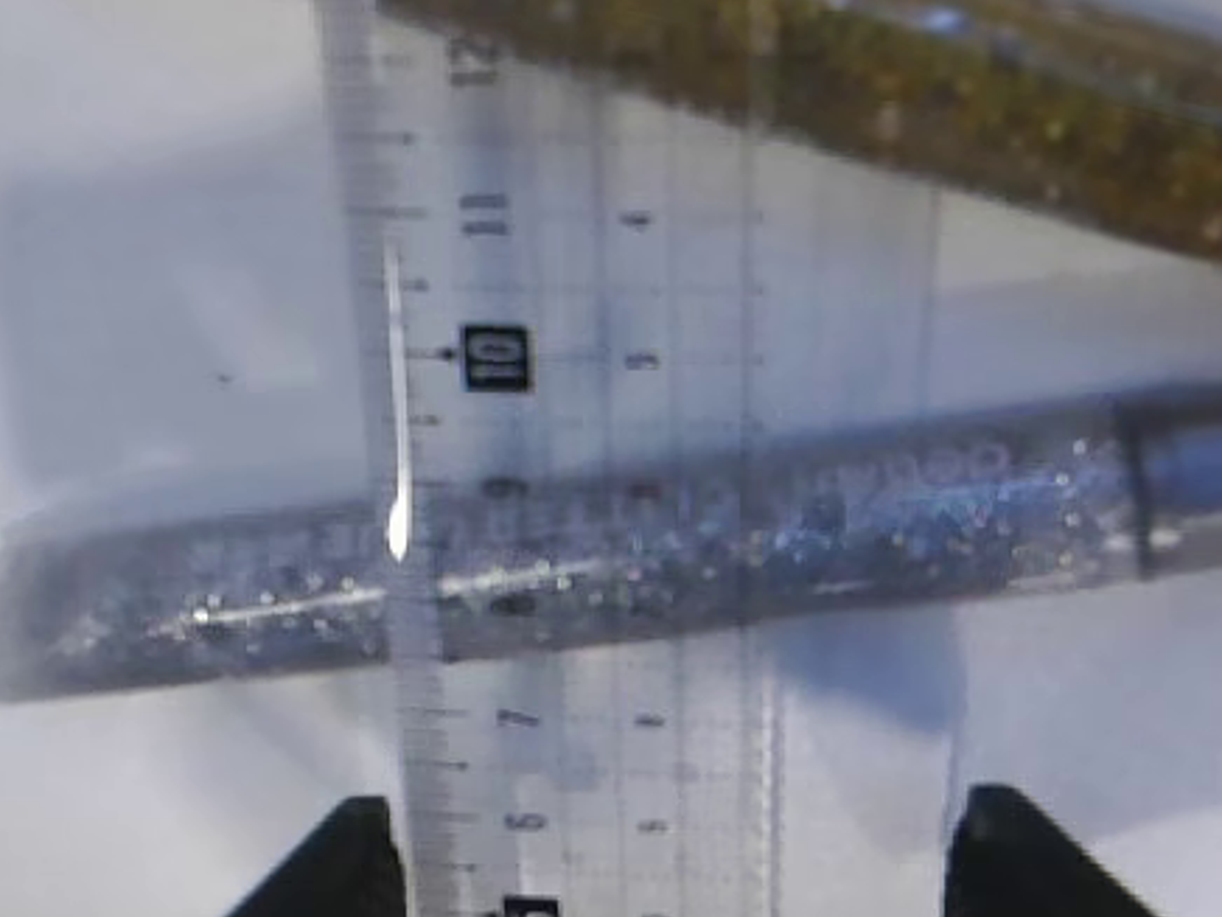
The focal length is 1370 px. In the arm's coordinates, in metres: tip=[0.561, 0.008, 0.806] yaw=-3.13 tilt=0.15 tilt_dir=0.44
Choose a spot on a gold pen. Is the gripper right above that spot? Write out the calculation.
Gold pen: at (982, 82)
Going straight down, the gripper lands at: (665, 830)
Offset right in the picture: about 0.021 m
Offset up in the picture: about 0.063 m
Picture right, in the arm's axes = (cos(yaw), sin(yaw)) = (cos(-3.13), sin(-3.13)) = (-1.000, -0.012)
Picture up, in the arm's axes = (-sin(yaw), cos(yaw)) = (0.012, -1.000)
Move = offset right * picture right + offset up * picture up = 0.021 * (-1.000, -0.012) + 0.063 * (0.012, -1.000) = (-0.020, -0.063) m
New position = tip + move = (0.561, 0.008) + (-0.020, -0.063) = (0.541, -0.055) m
Distance to move = sqrt((-0.020)^2 + (-0.063)^2) = 0.066 m
Lined up (within 0.02 m)? 0.066 >= 0.02, so no
